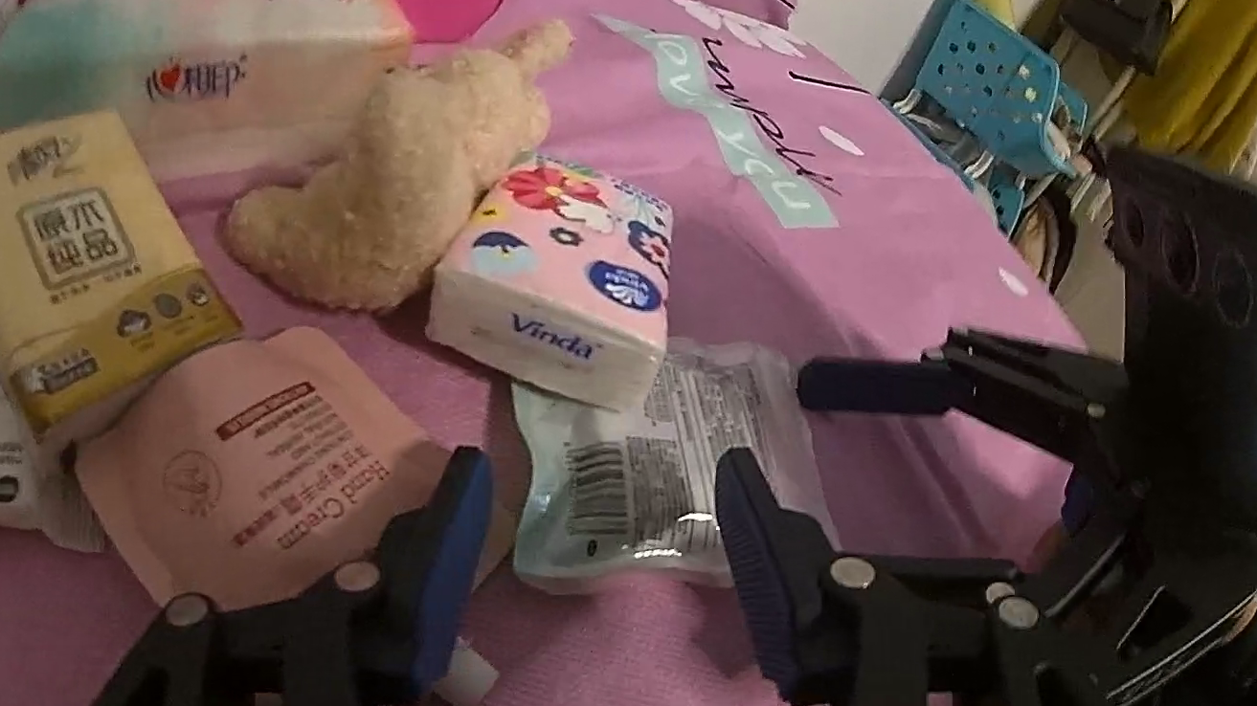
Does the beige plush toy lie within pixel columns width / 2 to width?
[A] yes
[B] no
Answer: [B] no
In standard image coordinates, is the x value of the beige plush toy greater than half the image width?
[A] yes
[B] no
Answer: [B] no
